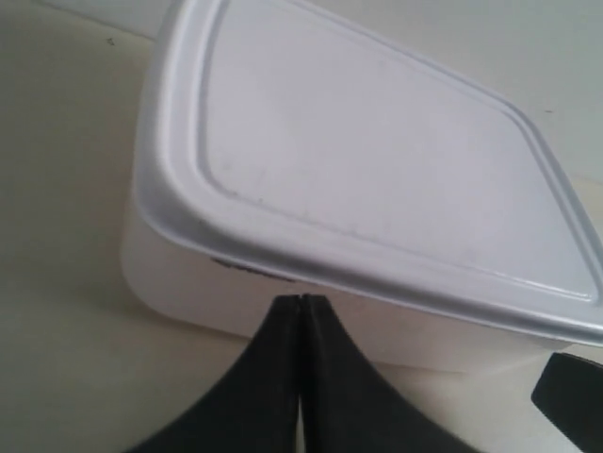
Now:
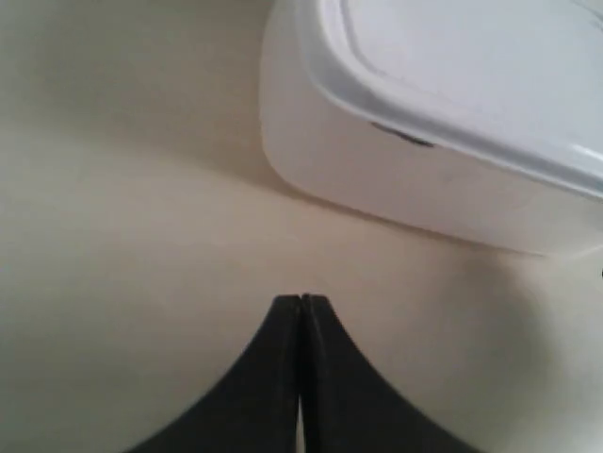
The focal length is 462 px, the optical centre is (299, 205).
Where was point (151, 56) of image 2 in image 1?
[35, 101]
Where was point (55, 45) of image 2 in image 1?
out of view
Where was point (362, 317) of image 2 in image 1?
hidden
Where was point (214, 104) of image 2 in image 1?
[104, 150]
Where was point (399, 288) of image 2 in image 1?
hidden
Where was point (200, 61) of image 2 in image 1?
[92, 106]
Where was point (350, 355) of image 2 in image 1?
on the gripper
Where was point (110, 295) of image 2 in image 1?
out of view
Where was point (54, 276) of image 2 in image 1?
out of view
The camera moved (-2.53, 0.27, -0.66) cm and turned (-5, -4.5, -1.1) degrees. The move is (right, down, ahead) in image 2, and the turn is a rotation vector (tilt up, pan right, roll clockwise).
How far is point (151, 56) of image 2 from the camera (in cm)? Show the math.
Match in image 1: (35, 101)
Lens distortion: small
Corrected for the turn = (35, 101) rotated by (5, 4.5, 1.1) degrees = (78, 58)
Disparity in x = 78 - 151 = -73 px
Pixels from centre = 78 - 299 = -221 px
Depth = (focal length × move right - pixels from centre × move ahead) / disparity = (462 × (-2.53) - (-221) × (-0.66)) / (-73) = (-1168.86 - 145.86) / (-73) = -1314.72 / (-73) = 18.0 cm
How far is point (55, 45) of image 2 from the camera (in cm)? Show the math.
Match in image 1: out of view, so can't triangulate
Depth ≈ 16.8 cm
